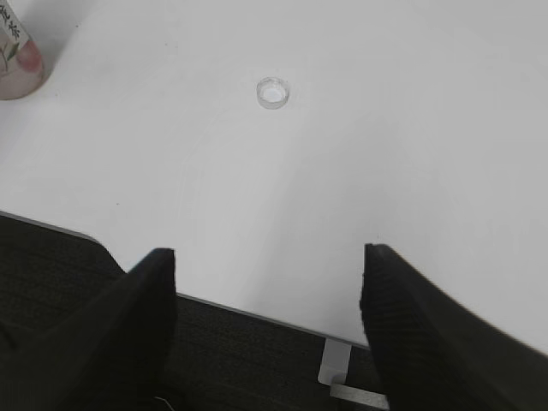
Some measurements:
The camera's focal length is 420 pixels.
The approach depth from the fingertips to the bottle near (21, 64) is about 29.5 cm.
With the gripper as reference, the bottle near (21, 64) sits to the left.
